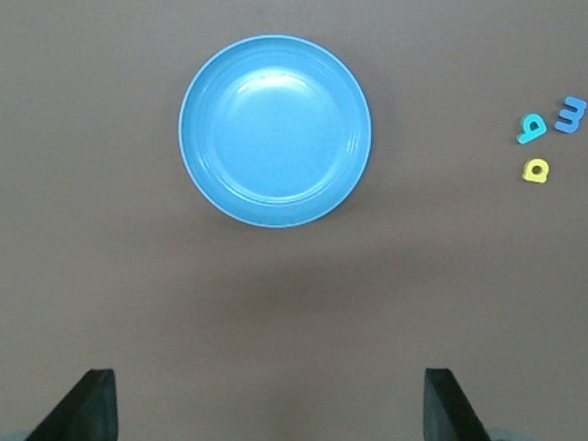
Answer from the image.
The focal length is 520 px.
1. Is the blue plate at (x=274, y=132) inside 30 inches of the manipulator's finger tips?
yes
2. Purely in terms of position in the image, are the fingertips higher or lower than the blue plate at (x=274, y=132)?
lower
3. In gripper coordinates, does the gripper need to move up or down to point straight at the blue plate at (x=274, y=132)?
up
